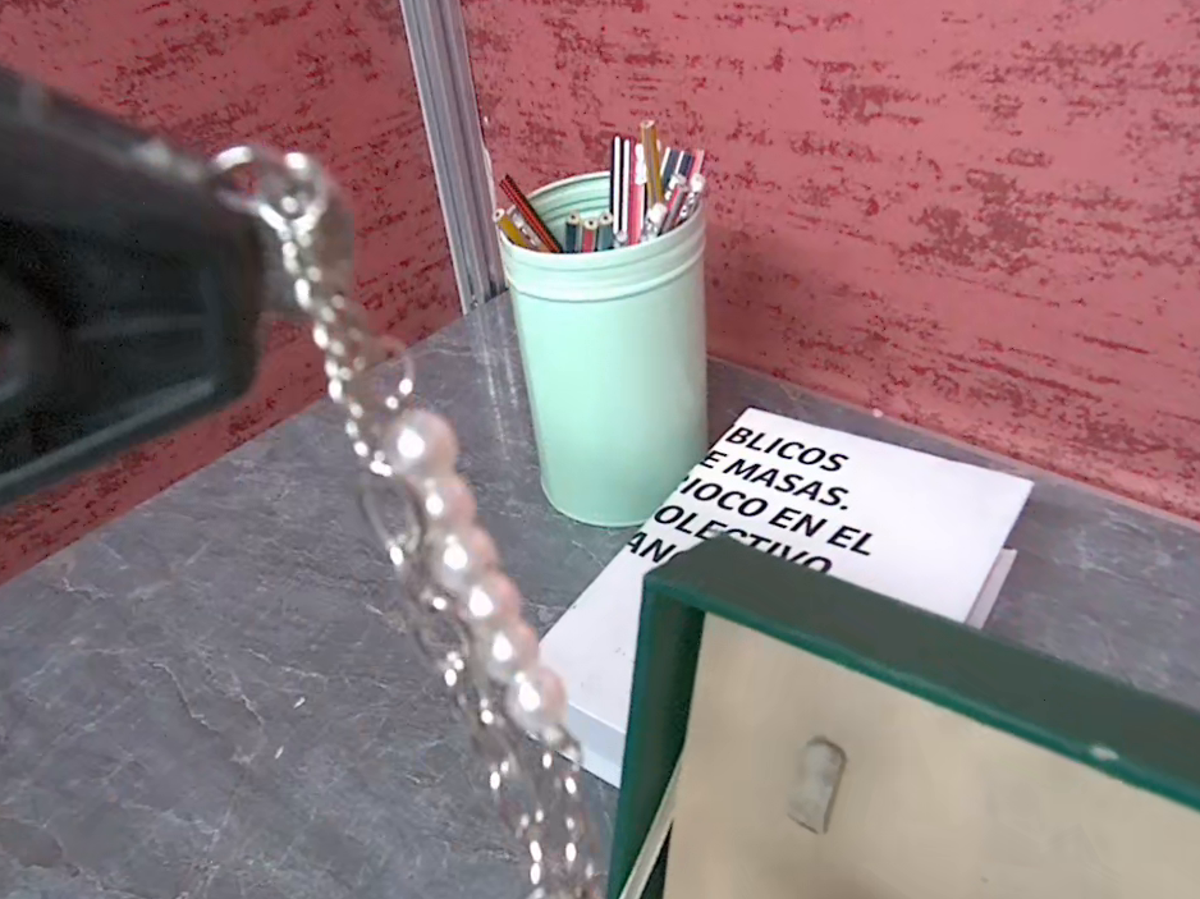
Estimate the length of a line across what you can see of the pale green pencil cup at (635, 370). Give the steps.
Real size ≈ 9.6 cm
Edge pixels: (527, 384), (705, 362)
Apparent size = √((705 − 527)² + (384 − 362)²) = 179 px
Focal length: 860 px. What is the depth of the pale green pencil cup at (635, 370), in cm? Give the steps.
Distance from the camera = focal length × real size ÷ apparent size = 860 × 9.6 ÷ 179 = 46.1 cm
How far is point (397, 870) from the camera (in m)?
0.36
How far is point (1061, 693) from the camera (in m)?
0.14
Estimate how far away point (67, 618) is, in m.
0.51
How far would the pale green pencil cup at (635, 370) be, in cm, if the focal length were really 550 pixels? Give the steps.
Distance from the camera = focal length × real size ÷ apparent size = 550 × 9.6 ÷ 179 = 29.5 cm
